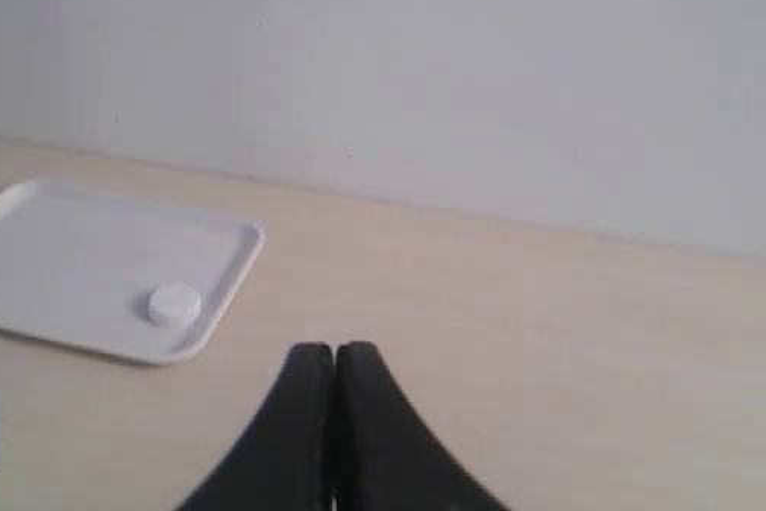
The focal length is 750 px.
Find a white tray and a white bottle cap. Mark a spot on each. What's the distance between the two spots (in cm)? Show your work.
White tray: pixel (67, 258), depth ≈ 65.1 cm
White bottle cap: pixel (175, 304), depth ≈ 60.6 cm
Offset across the image ≈ 10.7 cm
Depth offset = 65.1 - 60.6 = 4.5 cm
Total distance = sqrt(offset across the image^2 + depth offset^2) = sqrt(10.7^2 + 4.5^2) = 11.6 cm
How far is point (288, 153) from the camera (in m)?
0.77
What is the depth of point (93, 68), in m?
0.77
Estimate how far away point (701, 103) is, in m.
0.65
